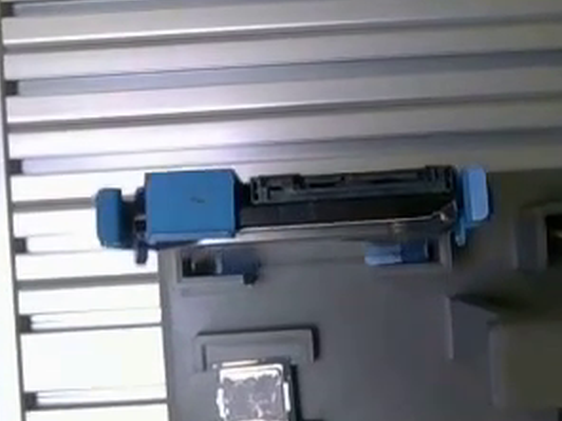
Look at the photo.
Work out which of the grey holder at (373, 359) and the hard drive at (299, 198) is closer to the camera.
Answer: The hard drive
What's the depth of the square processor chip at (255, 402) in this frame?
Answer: Roughly 0.355 m
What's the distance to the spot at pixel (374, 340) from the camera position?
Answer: Roughly 0.363 m
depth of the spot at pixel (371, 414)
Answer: Roughly 0.361 m
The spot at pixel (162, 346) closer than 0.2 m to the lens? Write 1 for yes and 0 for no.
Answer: 0
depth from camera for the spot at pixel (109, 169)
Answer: Roughly 0.386 m
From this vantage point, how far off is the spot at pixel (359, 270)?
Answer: Roughly 0.365 m
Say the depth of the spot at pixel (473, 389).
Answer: Roughly 0.358 m
